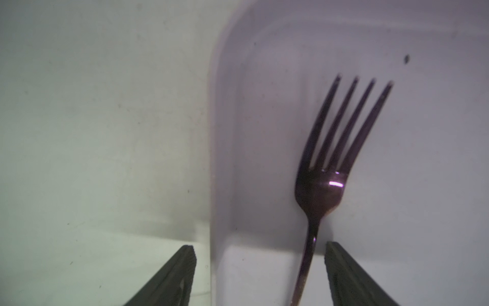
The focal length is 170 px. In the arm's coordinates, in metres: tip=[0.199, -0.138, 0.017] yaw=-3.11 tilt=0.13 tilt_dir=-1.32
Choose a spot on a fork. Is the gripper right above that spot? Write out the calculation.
Fork: at (320, 182)
Spot straight below the gripper: (249, 249)
Offset right in the picture ≈ 0.033 m
Offset up in the picture ≈ 0.041 m
Picture right, in the arm's axes = (cos(yaw), sin(yaw)) = (cos(-3.11), sin(-3.11)) = (-1.000, -0.032)
Picture up, in the arm's axes = (-sin(yaw), cos(yaw)) = (0.032, -1.000)
Move = offset right × picture right + offset up × picture up = 0.033 × (-1.000, -0.032) + 0.041 × (0.032, -1.000) = (-0.032, -0.042) m
Target = tip + move = (0.199, -0.138) + (-0.032, -0.042) = (0.167, -0.180) m
Length of the move = √((-0.032)² + (-0.042)²) = 0.053 m
Lined up (within 0.02 m)? 0.053 ≥ 0.02, so no
